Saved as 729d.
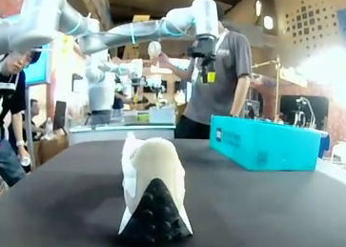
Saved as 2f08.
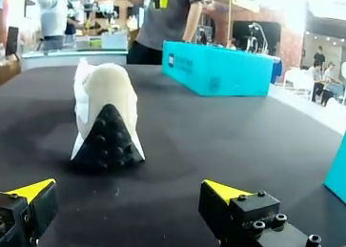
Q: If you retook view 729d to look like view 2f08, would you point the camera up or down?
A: down
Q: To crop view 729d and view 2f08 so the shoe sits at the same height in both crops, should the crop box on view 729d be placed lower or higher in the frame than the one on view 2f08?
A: lower
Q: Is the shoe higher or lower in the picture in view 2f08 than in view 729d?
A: higher
